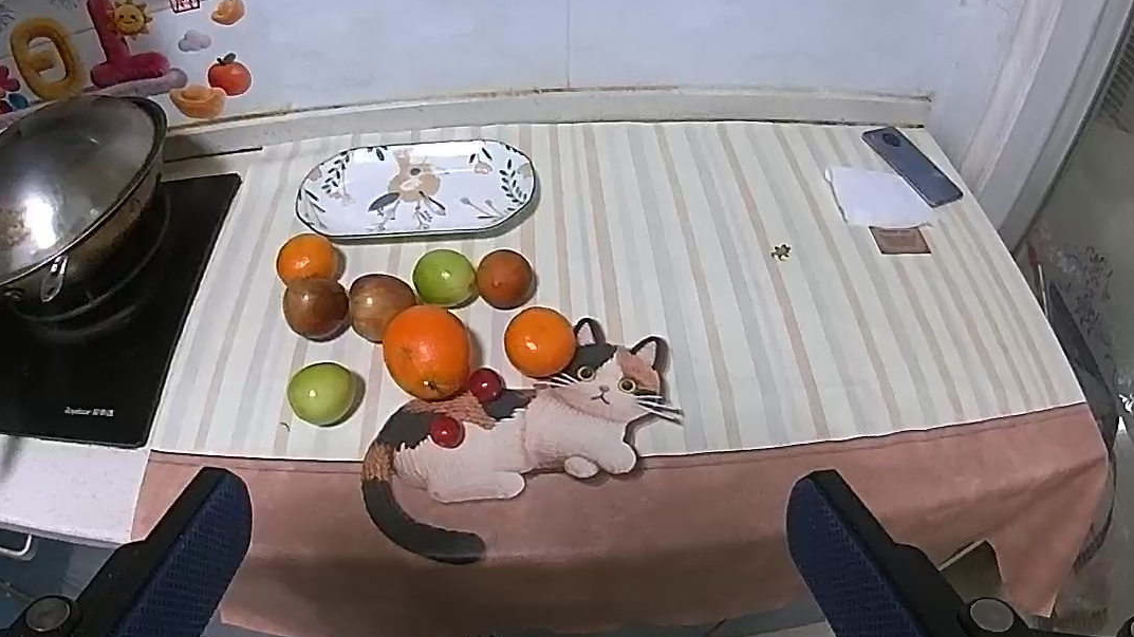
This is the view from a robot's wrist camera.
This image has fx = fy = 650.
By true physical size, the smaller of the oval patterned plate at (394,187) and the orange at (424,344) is the orange.
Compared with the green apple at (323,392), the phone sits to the right in the photo.
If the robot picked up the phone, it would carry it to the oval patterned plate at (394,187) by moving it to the left in the frame.
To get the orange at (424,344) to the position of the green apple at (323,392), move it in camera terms 9 centimetres left, 4 centimetres down and 0 centimetres forward.
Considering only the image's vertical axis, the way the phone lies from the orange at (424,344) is up.
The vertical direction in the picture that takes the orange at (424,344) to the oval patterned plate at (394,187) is up.
